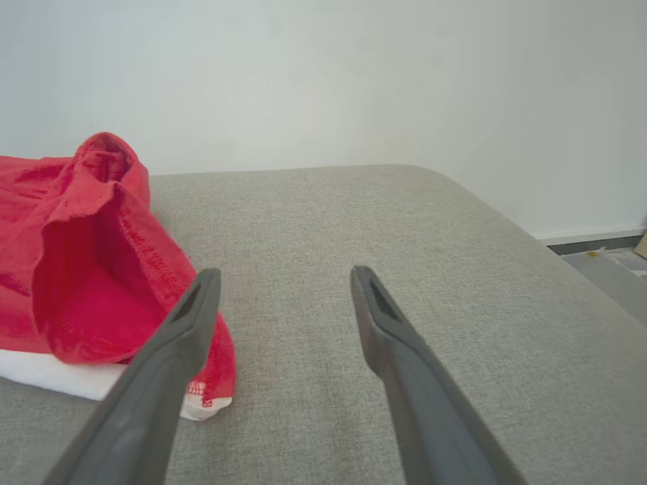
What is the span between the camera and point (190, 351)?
81 mm

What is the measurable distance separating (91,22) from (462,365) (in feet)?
2.03

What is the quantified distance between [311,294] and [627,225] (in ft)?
3.57

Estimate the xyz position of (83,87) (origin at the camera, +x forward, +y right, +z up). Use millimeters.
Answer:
(480, -365, 238)

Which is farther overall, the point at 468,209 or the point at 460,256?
the point at 468,209

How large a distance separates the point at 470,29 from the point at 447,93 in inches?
3.97

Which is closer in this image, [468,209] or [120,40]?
[468,209]

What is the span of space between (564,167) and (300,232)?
0.75 meters

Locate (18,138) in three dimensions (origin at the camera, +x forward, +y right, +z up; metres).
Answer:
(0.482, -0.485, 0.168)

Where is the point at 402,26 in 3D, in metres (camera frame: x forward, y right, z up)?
(0.555, 0.125, 0.346)

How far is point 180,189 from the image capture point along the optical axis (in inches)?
14.50

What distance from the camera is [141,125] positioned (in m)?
0.53

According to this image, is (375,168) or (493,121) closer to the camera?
(375,168)

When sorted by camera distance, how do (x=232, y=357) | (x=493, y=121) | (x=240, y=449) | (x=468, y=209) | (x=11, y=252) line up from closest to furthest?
(x=240, y=449) → (x=232, y=357) → (x=11, y=252) → (x=468, y=209) → (x=493, y=121)

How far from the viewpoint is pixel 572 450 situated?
15.9 cm

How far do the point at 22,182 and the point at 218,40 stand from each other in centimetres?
37.5

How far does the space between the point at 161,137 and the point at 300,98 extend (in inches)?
9.54

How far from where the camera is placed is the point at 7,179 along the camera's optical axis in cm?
23.8

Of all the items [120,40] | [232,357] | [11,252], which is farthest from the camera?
[120,40]

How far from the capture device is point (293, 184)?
40.0 centimetres

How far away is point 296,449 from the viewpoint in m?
0.15

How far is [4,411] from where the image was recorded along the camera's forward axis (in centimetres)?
14.3

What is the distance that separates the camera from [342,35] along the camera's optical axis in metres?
0.54
